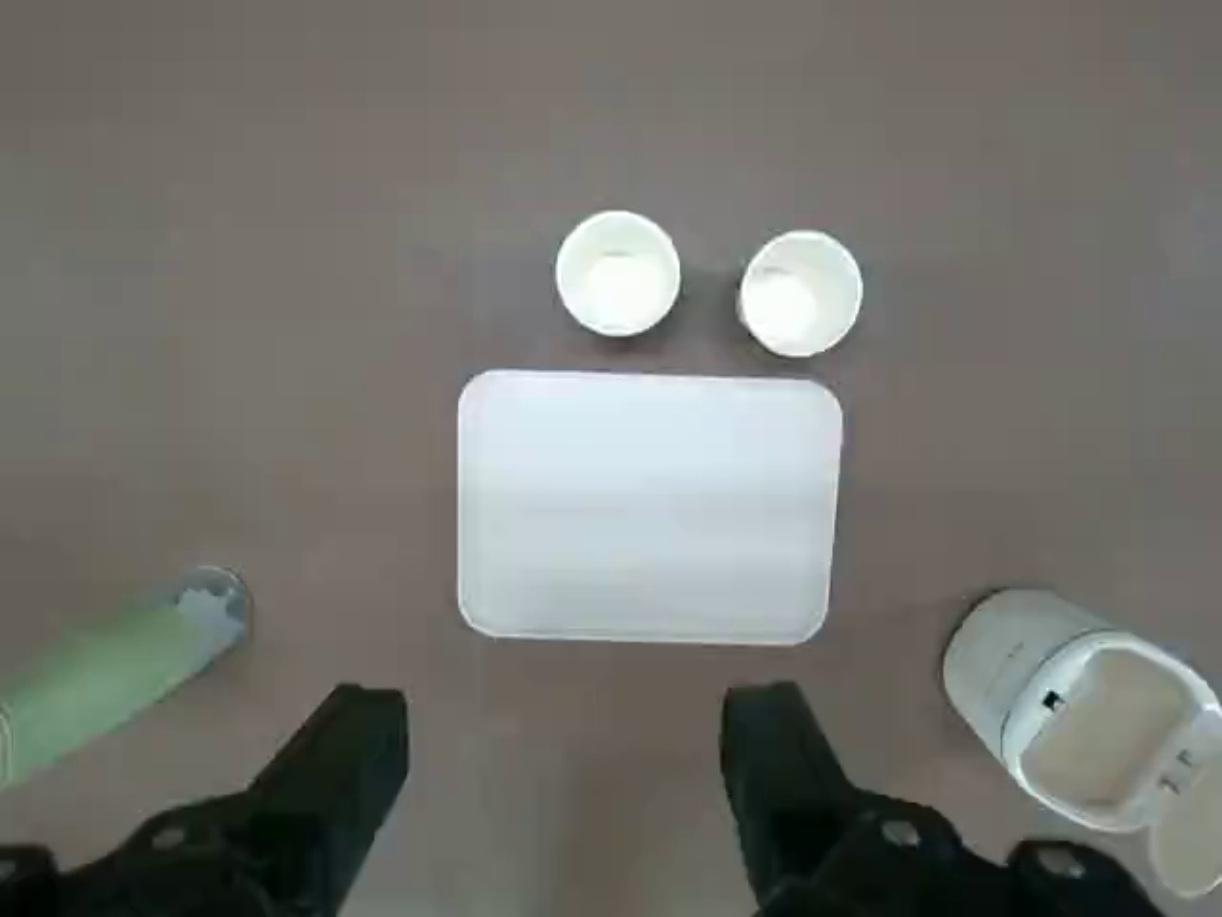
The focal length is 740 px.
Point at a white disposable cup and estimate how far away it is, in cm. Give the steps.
Location: (617, 262)
Edge pixels: (574, 229), (662, 317)
Span in pixels = √((662 - 574)² + (317 - 229)²) = 124 px
True span ≈ 8.5 cm
Depth = focal length × true span / span in pixels = 740 × 8.5 / 124 = 50.7 cm
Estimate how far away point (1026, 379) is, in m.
0.594
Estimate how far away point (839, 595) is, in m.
0.617
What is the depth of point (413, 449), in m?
0.602
